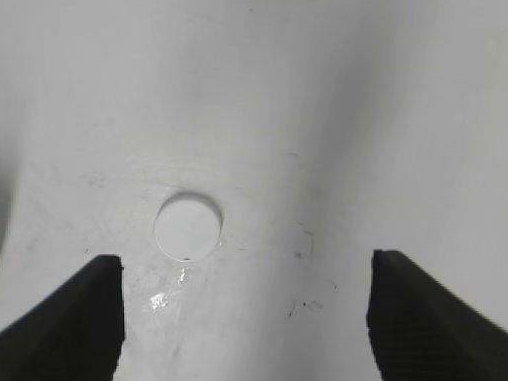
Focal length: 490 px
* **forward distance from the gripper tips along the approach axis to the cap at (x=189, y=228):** 0.16 meters
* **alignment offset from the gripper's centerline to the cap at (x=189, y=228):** 0.03 meters left, 0.07 meters down
